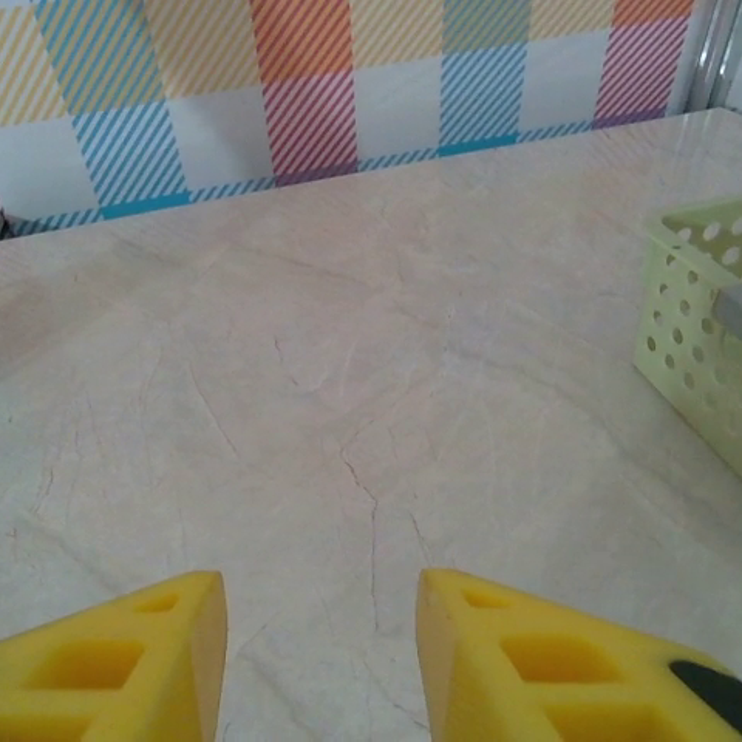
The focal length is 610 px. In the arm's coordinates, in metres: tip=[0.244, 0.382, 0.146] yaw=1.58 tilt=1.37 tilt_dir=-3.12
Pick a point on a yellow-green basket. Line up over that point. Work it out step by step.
Yellow-green basket: pixel (736, 356)
Where the gripper would land: below the image
Gap right in the image ≈ 0.163 m
Gap up in the image ≈ 0.142 m
Image right, in the arm's axes = (cos(yaw), sin(yaw)) = (cos(1.58), sin(1.58)) = (-0.009, 1.000)
Image up, in the arm's axes = (-sin(yaw), cos(yaw)) = (-1.000, -0.009)
Move = gap right · image right + gap up · image up = 0.163 · (-0.009, 1.000) + 0.142 · (-1.000, -0.009) = (-0.143, 0.162) m
Target = tip + move = (0.244, 0.382) + (-0.143, 0.162) = (0.101, 0.544) m
Distance to move = √((-0.143)² + 0.162²) = 0.216 m
Lined up to begin with (within 0.02 m)? 0.216 ≥ 0.02, so no
